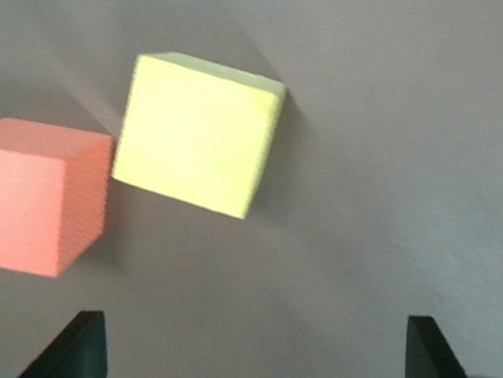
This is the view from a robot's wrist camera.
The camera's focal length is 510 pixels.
**Question:** Pulling a string tight with the pink block at (19, 185) as the anchor and the yellow block at (201, 116) as the far end, which way does it stretch in the image, left or right?
**Answer:** Right.

**Question:** Looking at this photo's reflection in a mirror, which side of the picture is the pink block at (19, 185) on, right or left?
**Answer:** Right.

**Question:** Trimming the image from the top edge downward, which of the yellow block at (201, 116) or the pink block at (19, 185) stays visible longer?
**Answer:** The pink block.

